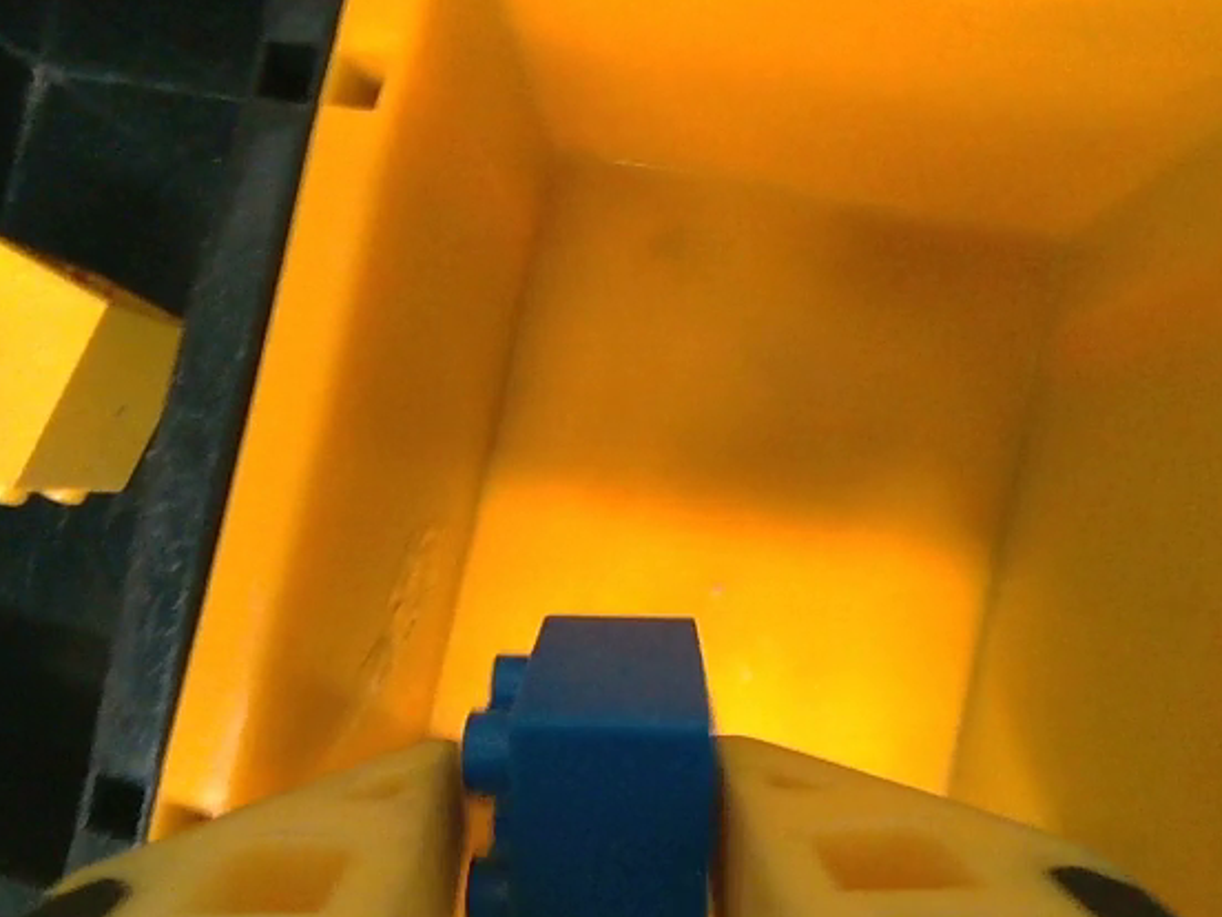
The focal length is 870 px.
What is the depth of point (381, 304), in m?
0.10
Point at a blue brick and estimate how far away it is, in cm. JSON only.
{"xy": [594, 771], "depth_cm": 7.6}
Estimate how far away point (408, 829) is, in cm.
7.2
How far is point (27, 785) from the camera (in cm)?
16.9
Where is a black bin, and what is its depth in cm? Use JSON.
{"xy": [125, 74], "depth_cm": 18.7}
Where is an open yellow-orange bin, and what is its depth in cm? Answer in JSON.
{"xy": [789, 384], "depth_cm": 16.5}
